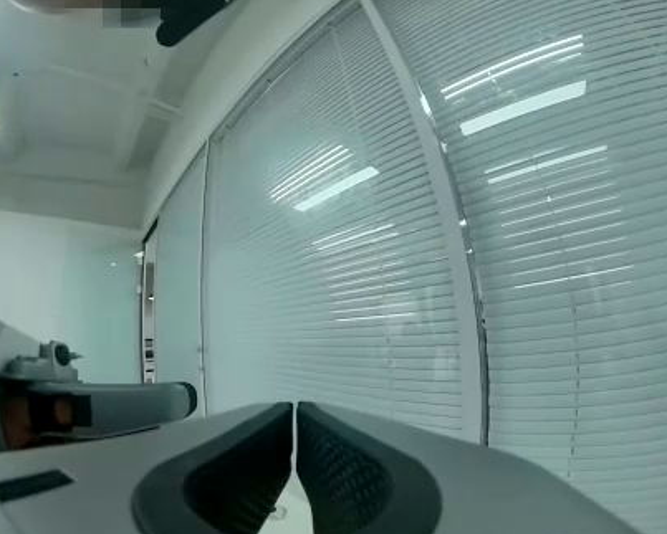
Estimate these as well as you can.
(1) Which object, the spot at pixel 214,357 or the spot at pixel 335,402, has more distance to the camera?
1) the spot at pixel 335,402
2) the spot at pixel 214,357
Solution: 2)
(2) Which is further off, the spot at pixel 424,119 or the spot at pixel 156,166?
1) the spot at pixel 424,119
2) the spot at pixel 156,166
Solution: 2)
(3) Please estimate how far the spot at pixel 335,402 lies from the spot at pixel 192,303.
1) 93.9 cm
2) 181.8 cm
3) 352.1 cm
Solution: 1)
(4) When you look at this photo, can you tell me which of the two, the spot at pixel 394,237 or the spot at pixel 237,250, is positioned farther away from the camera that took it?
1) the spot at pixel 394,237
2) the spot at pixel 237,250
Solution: 2)
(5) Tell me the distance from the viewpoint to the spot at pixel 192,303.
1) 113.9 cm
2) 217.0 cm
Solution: 1)
